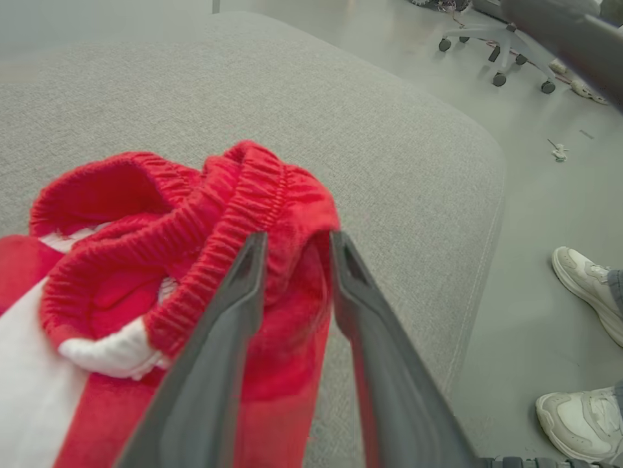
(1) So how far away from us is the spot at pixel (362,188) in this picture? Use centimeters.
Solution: The spot at pixel (362,188) sits about 25.4 centimeters away.
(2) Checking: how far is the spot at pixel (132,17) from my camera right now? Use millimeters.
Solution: About 572 millimeters.
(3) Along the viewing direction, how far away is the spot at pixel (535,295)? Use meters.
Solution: Depth: 0.649 meters.
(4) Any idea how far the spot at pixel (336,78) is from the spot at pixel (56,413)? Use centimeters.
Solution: Straight line: 38.7 centimeters.
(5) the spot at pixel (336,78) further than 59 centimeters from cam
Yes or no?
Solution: no
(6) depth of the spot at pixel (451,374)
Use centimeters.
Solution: Roughly 21.0 centimeters.
